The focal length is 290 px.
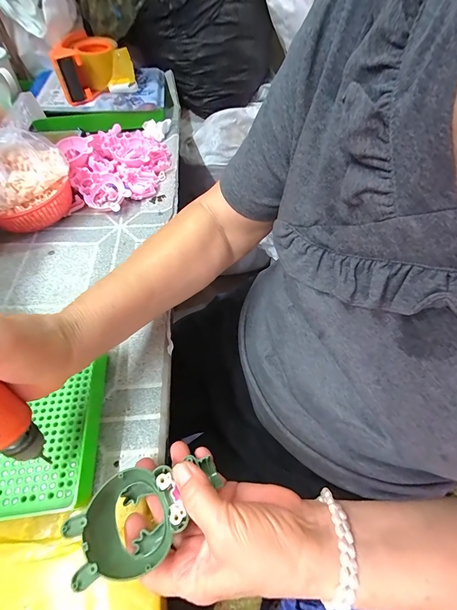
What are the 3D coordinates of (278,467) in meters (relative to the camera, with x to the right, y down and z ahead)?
(0.062, 0.201, 0.364)

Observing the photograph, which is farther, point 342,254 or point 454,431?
point 342,254

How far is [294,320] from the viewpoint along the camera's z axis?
312 mm

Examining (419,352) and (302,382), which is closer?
(419,352)

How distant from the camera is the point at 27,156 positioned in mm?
381

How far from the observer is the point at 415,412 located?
208 millimetres

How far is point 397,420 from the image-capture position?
0.729ft

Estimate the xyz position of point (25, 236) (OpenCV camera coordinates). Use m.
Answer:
(-0.284, -0.097, 0.412)

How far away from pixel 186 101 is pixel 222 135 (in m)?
0.119

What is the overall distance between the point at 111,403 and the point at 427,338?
0.279 meters

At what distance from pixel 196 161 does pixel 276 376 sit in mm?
547

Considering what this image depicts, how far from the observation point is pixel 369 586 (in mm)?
183

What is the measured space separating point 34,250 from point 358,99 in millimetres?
416

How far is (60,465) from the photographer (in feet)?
0.831

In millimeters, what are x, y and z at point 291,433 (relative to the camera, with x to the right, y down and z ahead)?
(73, 149, 341)

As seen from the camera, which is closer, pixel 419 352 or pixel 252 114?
pixel 419 352

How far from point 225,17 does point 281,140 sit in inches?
21.36

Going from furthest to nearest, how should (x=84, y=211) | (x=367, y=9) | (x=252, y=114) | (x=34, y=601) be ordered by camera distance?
1. (x=252, y=114)
2. (x=84, y=211)
3. (x=34, y=601)
4. (x=367, y=9)

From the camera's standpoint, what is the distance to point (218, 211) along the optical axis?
0.319 metres

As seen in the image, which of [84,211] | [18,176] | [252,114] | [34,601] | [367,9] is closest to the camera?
[367,9]

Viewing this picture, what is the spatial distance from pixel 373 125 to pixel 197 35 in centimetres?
59.7

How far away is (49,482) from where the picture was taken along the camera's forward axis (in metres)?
0.246

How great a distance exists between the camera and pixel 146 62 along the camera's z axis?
0.604 metres
